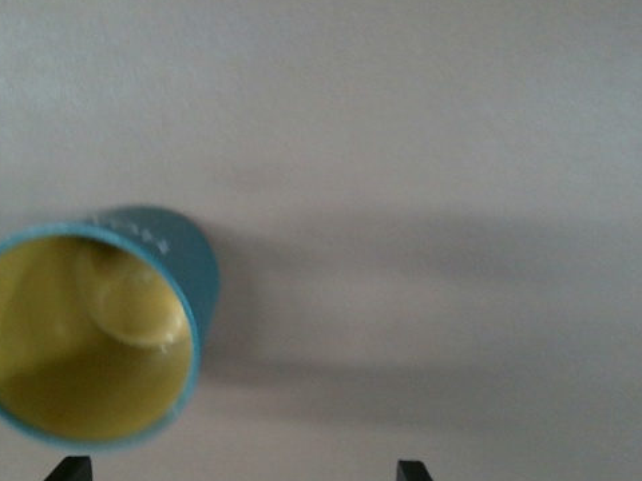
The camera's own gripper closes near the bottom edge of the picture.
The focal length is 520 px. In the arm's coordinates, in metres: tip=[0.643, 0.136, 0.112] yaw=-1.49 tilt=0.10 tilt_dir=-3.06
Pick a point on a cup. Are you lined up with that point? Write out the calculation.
Cup: pixel (79, 340)
Spot straight below the gripper: (260, 347)
Error right in the image ≈ -0.087 m
Error up in the image ≈ 0.013 m
Image right, in the arm's axes = (cos(yaw), sin(yaw)) = (cos(-1.49), sin(-1.49)) = (0.081, -0.997)
Image up, in the arm's axes = (-sin(yaw), cos(yaw)) = (0.997, 0.081)
Move = error right × image right + error up × image up = -0.087 × (0.081, -0.997) + 0.013 × (0.997, 0.081) = (0.006, 0.088) m
New position = tip + move = (0.643, 0.136) + (0.006, 0.088) = (0.649, 0.224) m
Length of the move = √(0.006² + 0.088²) = 0.088 m
Lined up (within 0.02 m)? 0.088 ≥ 0.02, so no
